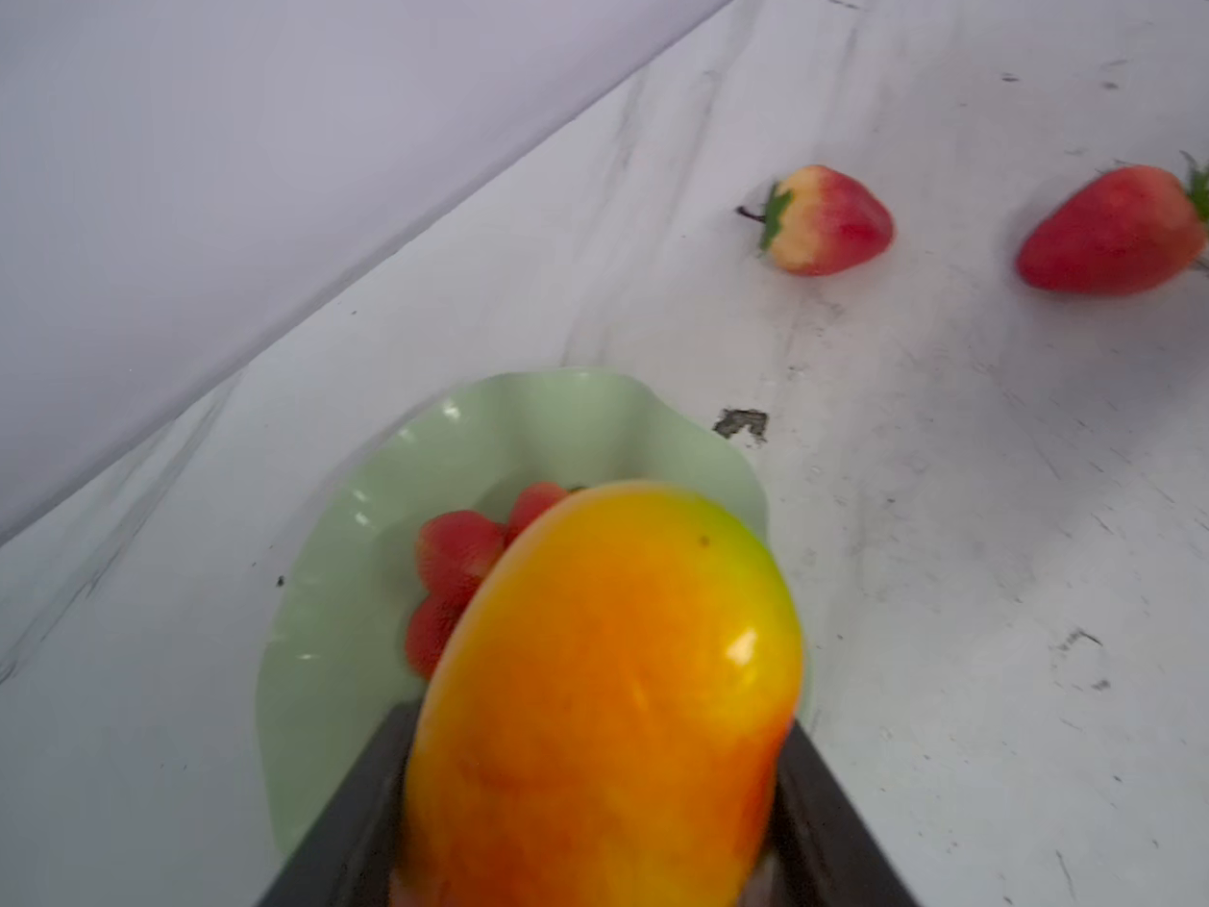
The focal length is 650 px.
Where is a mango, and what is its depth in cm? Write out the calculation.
Position in the image: (612, 694)
Edges: (426, 696), (774, 778)
Apparent size = √((774 − 426)² + (778 − 696)²) = 358 px
Actual size ≈ 4.0 cm
Distance = focal length × actual size / apparent size = 650 × 4.0 / 358 = 7.3 cm
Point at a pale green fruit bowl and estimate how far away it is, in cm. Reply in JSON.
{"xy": [574, 425], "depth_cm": 32.4}
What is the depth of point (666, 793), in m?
0.064
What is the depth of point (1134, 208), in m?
0.312
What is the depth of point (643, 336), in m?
0.397
